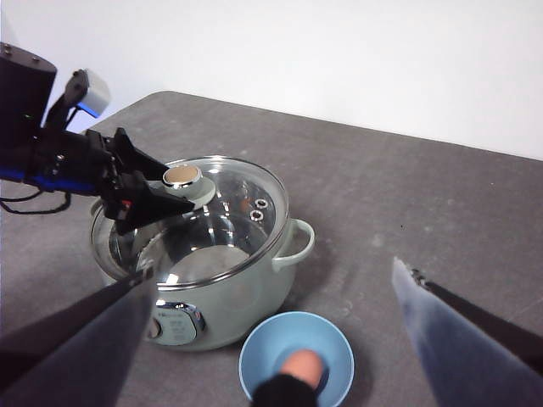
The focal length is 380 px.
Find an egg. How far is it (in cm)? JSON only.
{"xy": [301, 365], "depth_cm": 40.8}
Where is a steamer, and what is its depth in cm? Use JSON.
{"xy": [255, 289], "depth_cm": 42.1}
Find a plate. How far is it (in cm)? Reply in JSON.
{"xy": [255, 348], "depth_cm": 42.5}
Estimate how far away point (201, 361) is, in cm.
46.3
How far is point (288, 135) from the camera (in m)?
0.86
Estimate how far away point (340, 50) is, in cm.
79.0
